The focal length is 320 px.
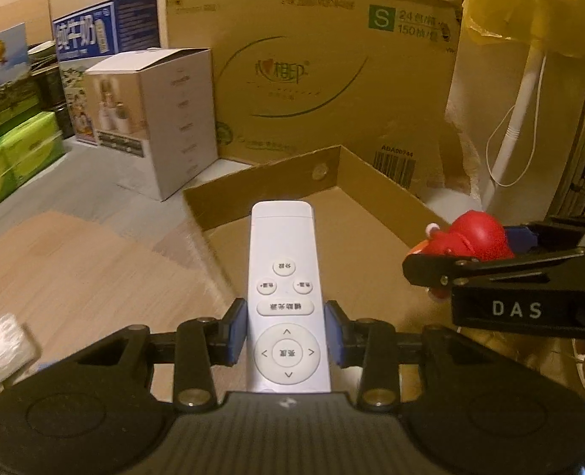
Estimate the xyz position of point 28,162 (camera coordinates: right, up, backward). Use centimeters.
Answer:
(-48.8, 13.6, -41.9)

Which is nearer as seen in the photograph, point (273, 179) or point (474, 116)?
point (273, 179)

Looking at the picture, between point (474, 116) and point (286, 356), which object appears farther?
point (474, 116)

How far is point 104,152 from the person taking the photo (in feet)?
1.287

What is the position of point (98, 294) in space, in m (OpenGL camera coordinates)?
(-0.202, -0.061, -0.282)

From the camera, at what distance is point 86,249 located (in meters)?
0.325

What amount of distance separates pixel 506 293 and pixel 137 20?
1.767ft

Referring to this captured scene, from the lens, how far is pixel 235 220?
372mm

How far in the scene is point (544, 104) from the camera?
0.600 m

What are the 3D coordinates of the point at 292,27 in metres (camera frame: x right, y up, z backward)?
(0.001, 0.246, -0.313)

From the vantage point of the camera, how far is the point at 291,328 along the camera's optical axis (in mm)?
138

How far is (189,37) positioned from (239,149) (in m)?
0.191

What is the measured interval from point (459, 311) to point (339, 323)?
59mm

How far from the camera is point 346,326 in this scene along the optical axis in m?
0.108

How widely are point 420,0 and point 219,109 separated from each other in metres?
0.313

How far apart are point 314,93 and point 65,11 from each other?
1738mm

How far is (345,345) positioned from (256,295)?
0.200 feet

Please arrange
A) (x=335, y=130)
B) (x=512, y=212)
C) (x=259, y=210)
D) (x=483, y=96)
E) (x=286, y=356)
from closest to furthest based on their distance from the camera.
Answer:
(x=286, y=356)
(x=259, y=210)
(x=335, y=130)
(x=483, y=96)
(x=512, y=212)

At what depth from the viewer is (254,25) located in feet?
1.073

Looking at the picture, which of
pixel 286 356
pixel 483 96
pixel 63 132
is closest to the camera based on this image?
pixel 286 356

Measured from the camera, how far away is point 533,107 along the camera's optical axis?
57.1cm

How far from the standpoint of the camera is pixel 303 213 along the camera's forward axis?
0.188 metres

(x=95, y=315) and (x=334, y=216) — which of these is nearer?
(x=95, y=315)
